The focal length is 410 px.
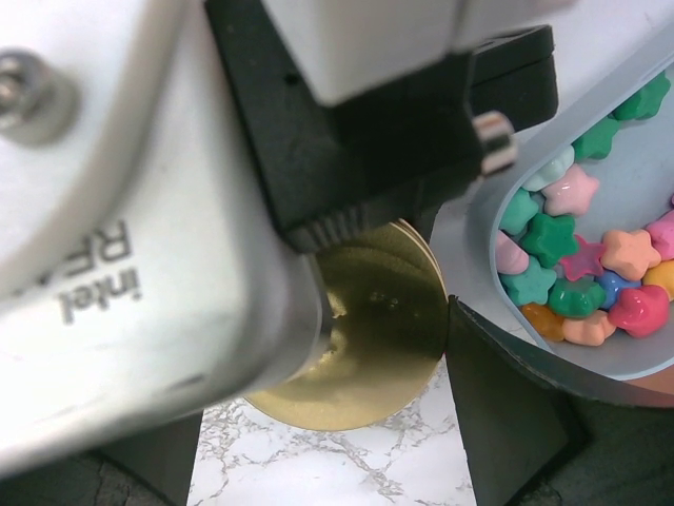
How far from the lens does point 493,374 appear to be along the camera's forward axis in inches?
3.89

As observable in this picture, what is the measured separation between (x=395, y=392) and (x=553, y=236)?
9.9cm

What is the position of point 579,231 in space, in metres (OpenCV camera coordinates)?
(0.114, -0.010, 0.190)

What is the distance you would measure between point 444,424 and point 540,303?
87mm

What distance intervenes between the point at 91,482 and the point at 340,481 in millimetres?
195

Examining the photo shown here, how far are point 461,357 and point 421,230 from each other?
0.054m

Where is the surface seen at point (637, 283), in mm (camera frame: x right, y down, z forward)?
(136, 13, 184)

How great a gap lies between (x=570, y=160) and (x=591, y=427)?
5.36 inches

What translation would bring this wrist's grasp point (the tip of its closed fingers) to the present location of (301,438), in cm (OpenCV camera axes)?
(-1.7, 8.2, 8.1)

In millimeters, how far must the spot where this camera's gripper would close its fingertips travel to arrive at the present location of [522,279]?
92

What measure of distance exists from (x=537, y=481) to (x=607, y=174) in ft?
0.511

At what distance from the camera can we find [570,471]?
2.65 inches

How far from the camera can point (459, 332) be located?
0.126 m

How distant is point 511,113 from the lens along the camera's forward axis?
81 mm

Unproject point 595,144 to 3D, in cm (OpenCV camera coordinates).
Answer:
(10.8, -4.5, 16.8)

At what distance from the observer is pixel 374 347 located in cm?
14.0

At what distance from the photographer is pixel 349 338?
0.457 ft

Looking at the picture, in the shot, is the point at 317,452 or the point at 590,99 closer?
the point at 590,99

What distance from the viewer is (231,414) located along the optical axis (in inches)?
8.96

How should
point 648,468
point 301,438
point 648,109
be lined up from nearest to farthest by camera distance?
point 648,468 → point 648,109 → point 301,438

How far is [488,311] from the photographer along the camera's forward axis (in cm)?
20.8

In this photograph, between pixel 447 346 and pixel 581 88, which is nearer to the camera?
pixel 447 346

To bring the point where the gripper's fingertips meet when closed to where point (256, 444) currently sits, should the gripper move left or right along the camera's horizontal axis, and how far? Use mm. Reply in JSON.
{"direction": "left", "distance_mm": 43}

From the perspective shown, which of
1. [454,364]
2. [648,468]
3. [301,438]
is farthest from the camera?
[301,438]

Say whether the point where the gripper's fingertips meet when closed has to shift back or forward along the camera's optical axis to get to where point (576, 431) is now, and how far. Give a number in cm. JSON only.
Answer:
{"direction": "back", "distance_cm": 8.4}

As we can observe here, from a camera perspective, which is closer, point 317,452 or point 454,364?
point 454,364

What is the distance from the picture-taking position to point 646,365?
0.550 ft
